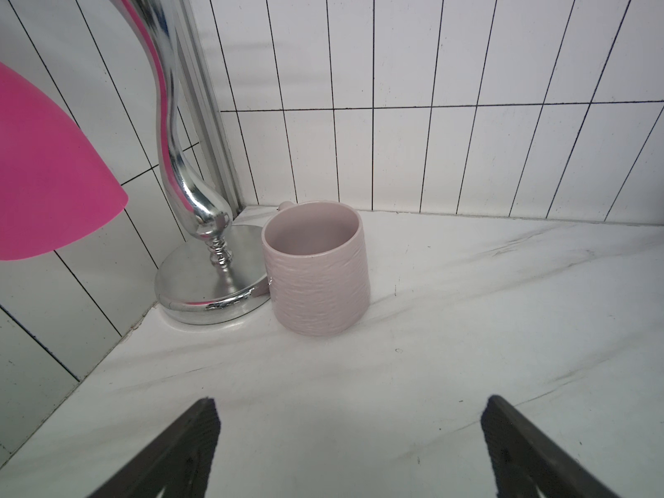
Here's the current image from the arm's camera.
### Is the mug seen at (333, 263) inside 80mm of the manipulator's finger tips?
no

